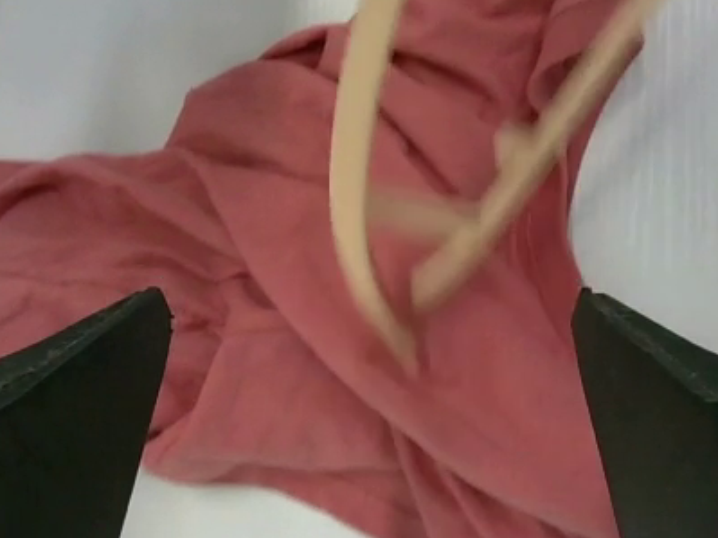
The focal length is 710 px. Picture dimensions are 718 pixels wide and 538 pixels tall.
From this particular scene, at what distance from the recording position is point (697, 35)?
306mm

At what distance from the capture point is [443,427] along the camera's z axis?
0.885 ft

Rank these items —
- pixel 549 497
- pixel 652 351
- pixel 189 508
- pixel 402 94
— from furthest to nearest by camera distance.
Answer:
pixel 189 508
pixel 402 94
pixel 549 497
pixel 652 351

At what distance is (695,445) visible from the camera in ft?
0.293

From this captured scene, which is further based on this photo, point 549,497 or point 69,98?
point 69,98

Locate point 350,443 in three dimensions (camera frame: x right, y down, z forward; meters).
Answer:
(-0.003, 0.075, 0.309)

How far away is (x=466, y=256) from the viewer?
0.942ft

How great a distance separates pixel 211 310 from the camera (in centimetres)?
31.2

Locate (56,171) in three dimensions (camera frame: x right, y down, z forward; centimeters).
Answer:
(-13.6, -4.4, 32.2)

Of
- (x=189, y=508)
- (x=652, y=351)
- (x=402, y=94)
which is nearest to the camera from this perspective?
(x=652, y=351)

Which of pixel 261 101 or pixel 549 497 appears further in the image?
pixel 261 101

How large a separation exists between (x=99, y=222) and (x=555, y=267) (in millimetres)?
202

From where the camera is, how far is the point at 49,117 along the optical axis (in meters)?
0.404

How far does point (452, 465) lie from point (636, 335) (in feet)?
0.541

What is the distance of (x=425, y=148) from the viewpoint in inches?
11.56

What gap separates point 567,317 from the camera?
0.299 meters

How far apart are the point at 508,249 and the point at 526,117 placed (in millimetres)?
59

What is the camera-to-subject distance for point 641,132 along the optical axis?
312mm

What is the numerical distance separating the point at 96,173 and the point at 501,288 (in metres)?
0.188

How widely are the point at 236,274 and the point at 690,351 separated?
233mm

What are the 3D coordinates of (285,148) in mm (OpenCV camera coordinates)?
(-32, -54, 313)

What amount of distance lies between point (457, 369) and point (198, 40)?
0.228 metres

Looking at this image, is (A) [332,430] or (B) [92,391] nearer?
(B) [92,391]
